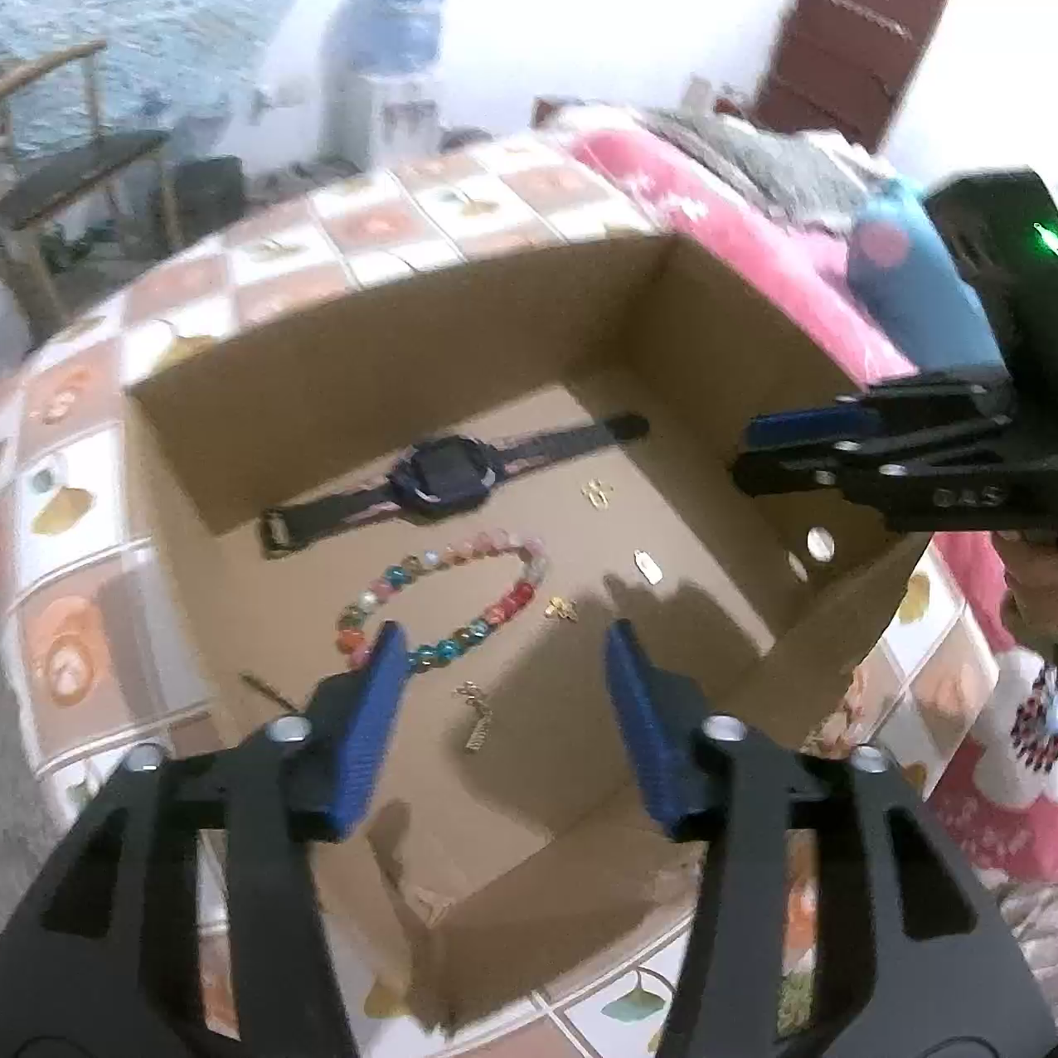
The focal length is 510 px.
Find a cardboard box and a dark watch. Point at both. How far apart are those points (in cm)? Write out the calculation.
Cardboard box: at (483, 884), depth ≈ 17.2 cm
Dark watch: at (446, 476), depth ≈ 25.6 cm
Gap in the image plane ≈ 17.6 cm
Depth gap = 25.6 - 17.2 = 8.4 cm
Straight-line distance = √(gap in the image plane² + depth gap²) = √(17.6² + 8.4²) = 19.5 cm
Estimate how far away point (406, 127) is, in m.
1.258
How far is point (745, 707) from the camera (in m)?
0.189
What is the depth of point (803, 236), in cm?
52.2
